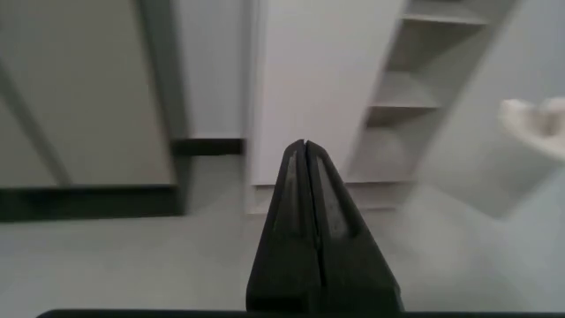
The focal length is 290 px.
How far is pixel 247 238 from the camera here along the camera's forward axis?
809mm

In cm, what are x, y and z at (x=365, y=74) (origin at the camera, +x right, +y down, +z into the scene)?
(16.4, -17.4, 56.6)

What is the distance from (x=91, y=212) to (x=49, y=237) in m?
0.111

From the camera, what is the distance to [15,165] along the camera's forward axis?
616 mm

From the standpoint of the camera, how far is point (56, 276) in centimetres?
69.4

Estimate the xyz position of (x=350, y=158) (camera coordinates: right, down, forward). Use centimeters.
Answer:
(17.3, -1.1, 73.3)

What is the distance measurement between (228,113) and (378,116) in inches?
19.80

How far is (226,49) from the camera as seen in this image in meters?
0.780

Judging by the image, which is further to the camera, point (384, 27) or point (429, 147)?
point (429, 147)

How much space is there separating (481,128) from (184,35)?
758mm

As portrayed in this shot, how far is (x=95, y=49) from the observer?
46.9cm

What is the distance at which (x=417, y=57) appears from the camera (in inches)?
31.86

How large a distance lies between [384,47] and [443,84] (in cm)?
28.8

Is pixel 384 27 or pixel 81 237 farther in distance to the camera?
pixel 81 237

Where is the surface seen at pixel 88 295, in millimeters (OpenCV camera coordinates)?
(-454, 311, 671)

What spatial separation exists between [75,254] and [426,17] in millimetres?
990

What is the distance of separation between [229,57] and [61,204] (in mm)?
623

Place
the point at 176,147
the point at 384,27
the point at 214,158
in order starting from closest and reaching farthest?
the point at 384,27, the point at 176,147, the point at 214,158

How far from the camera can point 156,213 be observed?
820mm

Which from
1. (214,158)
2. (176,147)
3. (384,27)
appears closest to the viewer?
(384,27)

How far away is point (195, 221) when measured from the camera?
2.735 feet

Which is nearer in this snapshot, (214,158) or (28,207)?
(28,207)

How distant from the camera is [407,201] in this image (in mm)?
910
